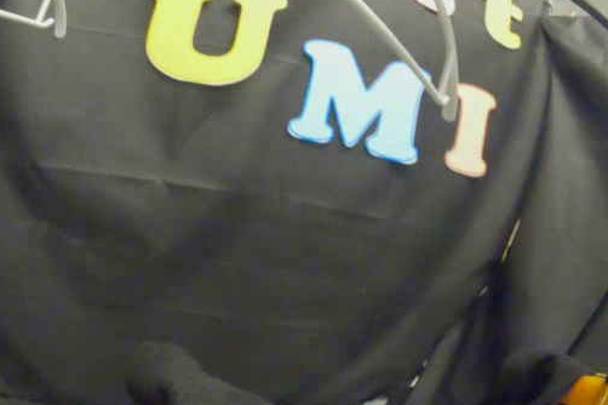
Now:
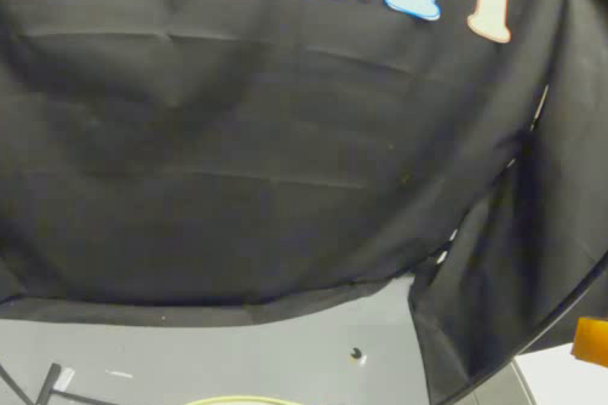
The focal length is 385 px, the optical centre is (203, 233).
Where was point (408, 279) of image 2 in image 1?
[380, 402]
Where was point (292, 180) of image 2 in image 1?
[268, 318]
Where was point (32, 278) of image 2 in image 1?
[18, 382]
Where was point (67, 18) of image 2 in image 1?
[76, 158]
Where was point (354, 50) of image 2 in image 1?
[332, 201]
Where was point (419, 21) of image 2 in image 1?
[397, 166]
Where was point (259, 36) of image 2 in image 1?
[247, 187]
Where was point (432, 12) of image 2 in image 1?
[410, 155]
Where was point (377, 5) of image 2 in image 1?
[358, 152]
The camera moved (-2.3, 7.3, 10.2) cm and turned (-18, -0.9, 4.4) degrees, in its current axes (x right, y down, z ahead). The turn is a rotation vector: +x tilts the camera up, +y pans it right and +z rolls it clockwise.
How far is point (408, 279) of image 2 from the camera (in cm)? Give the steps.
Same point in image 1: (380, 402)
Lens distortion: too large to triangulate
Depth ~ 152.0 cm
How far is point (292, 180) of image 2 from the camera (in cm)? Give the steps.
Same point in image 1: (268, 318)
Lens distortion: too large to triangulate
Depth ~ 96.3 cm
